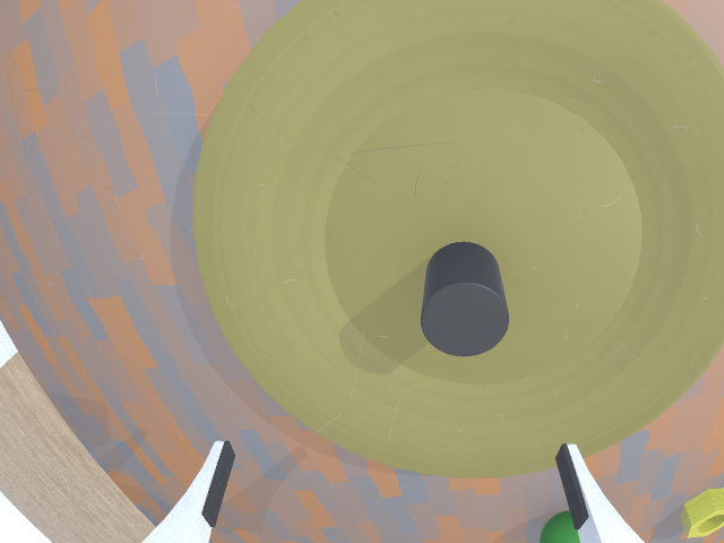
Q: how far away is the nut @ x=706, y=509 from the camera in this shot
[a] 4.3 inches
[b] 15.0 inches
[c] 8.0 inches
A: c
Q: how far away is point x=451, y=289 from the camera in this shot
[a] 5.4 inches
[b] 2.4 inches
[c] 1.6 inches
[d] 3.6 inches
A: a
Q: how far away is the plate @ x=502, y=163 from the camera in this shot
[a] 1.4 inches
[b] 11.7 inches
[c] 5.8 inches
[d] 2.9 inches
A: c
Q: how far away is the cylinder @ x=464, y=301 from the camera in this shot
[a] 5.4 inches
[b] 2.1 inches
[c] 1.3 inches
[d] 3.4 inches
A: a
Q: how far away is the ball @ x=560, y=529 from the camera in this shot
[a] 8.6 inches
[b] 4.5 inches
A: a
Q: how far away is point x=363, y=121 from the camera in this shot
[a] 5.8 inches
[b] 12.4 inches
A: a
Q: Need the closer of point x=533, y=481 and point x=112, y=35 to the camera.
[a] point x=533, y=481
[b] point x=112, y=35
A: b
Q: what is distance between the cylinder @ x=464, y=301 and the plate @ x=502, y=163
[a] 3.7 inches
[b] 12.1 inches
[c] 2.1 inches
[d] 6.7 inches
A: c
